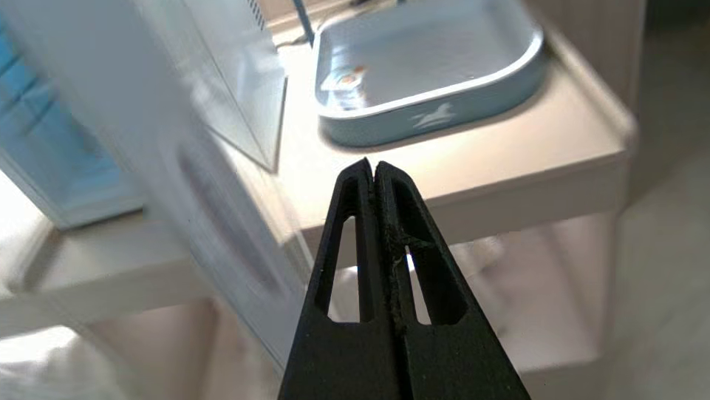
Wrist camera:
<question>Pixel (666, 136) is how far from the camera?
[A] 3.657 m [B] 5.402 m [C] 2.475 m [D] 1.676 m</question>
<answer>[D] 1.676 m</answer>
<question>Are the camera and pixel (680, 67) separated by more than 0.97 m?
[A] Yes [B] No</question>
<answer>[A] Yes</answer>
<question>Which object lies further away from the lens, pixel (602, 177) or pixel (400, 135)?
[A] pixel (602, 177) [B] pixel (400, 135)</question>
<answer>[B] pixel (400, 135)</answer>
<question>Is the camera closer to pixel (513, 263) than to pixel (54, 205)?
[A] No [B] Yes</question>
<answer>[A] No</answer>
